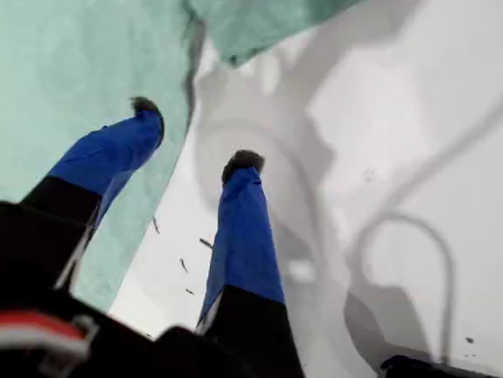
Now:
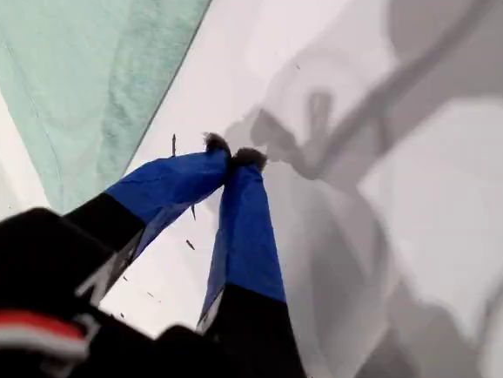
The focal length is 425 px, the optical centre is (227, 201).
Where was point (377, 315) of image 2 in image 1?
[334, 277]
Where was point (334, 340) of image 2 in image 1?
[317, 306]
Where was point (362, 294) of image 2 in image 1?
[321, 268]
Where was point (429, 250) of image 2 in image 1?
[344, 224]
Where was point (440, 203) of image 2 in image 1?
[337, 195]
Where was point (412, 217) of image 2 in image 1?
[327, 209]
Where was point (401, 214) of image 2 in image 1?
[321, 209]
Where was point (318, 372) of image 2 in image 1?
[317, 334]
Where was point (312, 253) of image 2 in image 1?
[282, 255]
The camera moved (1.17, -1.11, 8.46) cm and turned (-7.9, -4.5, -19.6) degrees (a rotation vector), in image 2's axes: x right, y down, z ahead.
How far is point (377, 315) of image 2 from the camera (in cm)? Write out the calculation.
Same point in image 1: (334, 277)
Lens distortion: small
With the camera's turn undone = (334, 277) rotated by (7.9, 4.5, 19.6) degrees = (345, 257)
Disparity in y = 257 − 315 = -58 px
Pixels from centre = 257 − 201 = 56 px
Depth = (focal length × move down − pixels from centre × move ahead) ÷ disparity = (425 × (-1.11) − 56 × 8.46) ÷ (-58) = (-471.75 − 473.76) ÷ (-58) = -945.51 ÷ (-58) = 16.3 cm
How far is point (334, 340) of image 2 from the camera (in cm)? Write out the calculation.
Same point in image 1: (317, 306)
Lens distortion: small
With the camera's turn undone = (317, 306) rotated by (7.9, 4.5, 19.6) degrees = (318, 277)
Disparity in y = 277 − 340 = -63 px
Pixels from centre = 277 − 201 = 76 px
Depth = (focal length × move down − pixels from centre × move ahead) ÷ disparity = (425 × (-1.11) − 76 × 8.46) ÷ (-63) = (-471.75 − 642.96) ÷ (-63) = -1114.71 ÷ (-63) = 17.7 cm
